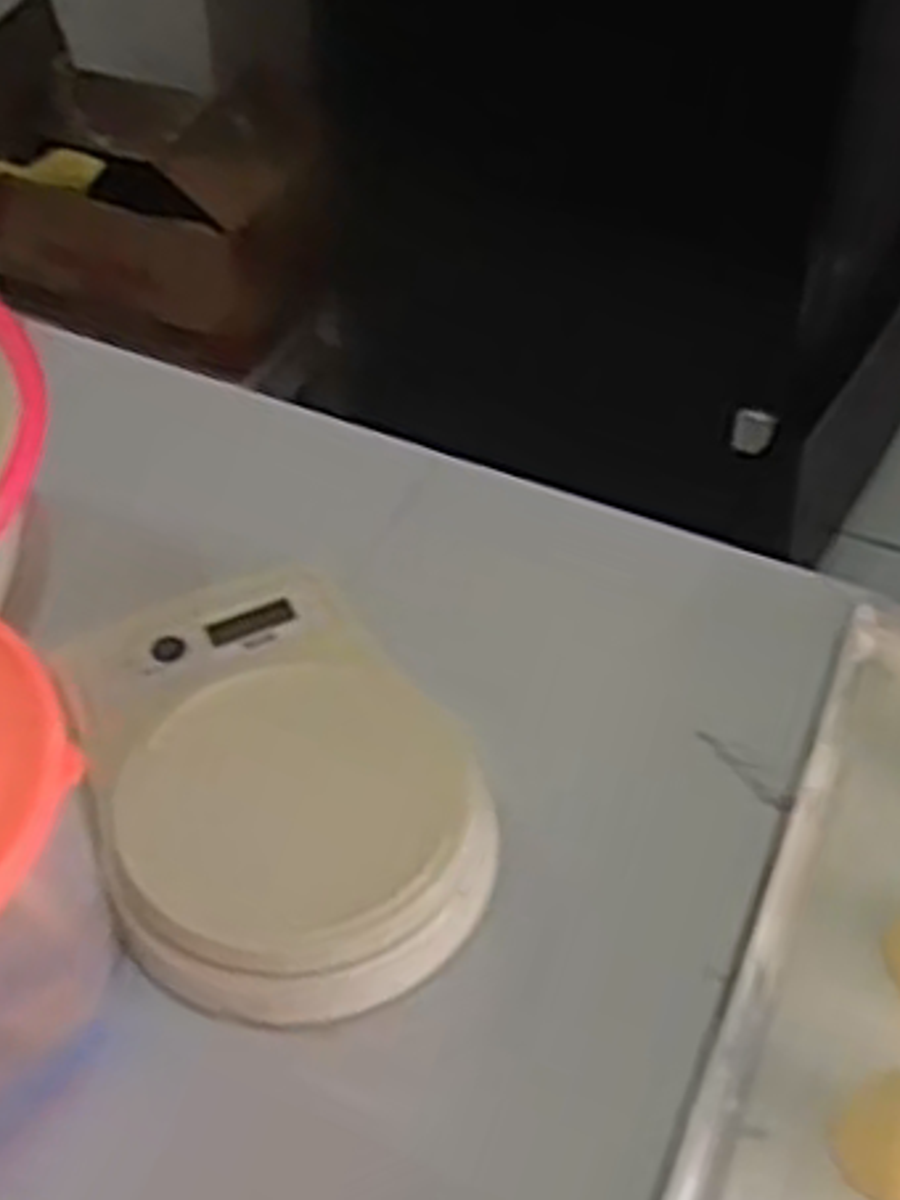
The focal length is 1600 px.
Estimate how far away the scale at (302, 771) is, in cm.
59.2
